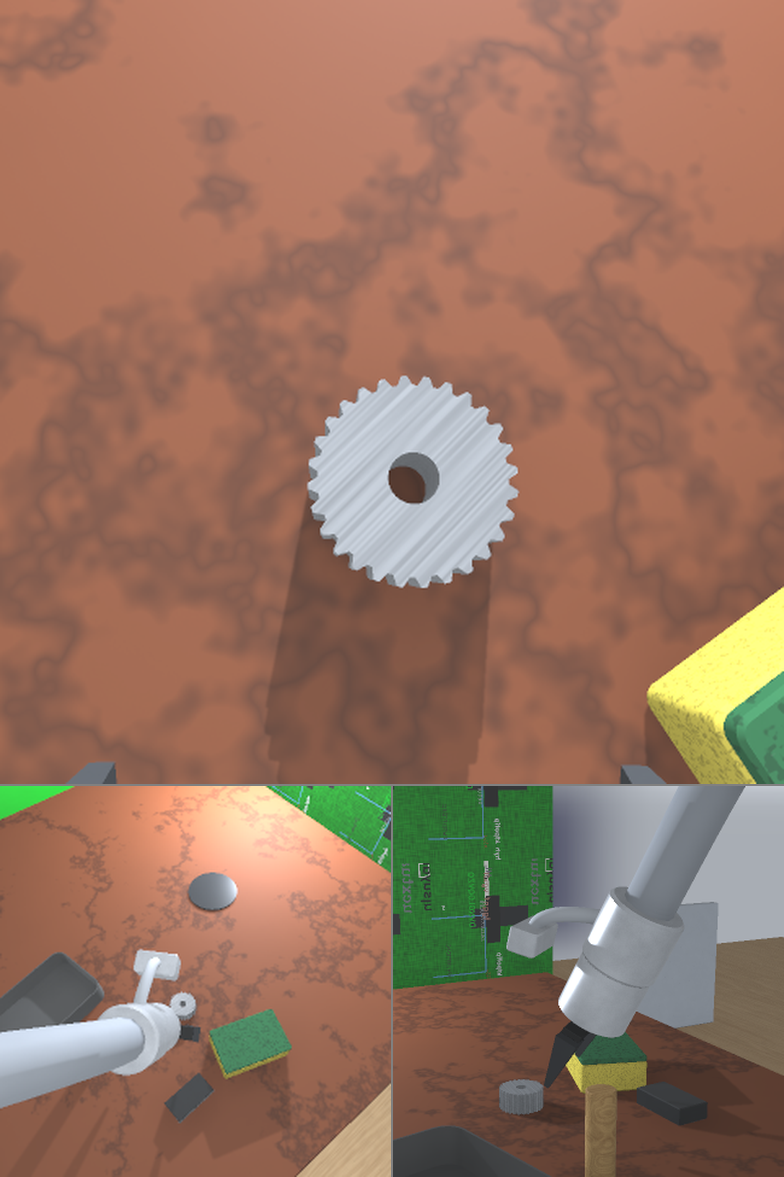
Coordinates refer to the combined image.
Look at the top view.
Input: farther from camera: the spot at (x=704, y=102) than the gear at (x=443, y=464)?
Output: yes
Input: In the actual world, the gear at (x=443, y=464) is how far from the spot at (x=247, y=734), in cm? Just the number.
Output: 7.2
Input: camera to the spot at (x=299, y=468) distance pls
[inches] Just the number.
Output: 6.5
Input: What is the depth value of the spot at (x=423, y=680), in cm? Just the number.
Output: 15.5
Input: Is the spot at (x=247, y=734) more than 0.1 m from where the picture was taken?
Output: yes
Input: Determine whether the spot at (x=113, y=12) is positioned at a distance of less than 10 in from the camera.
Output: yes
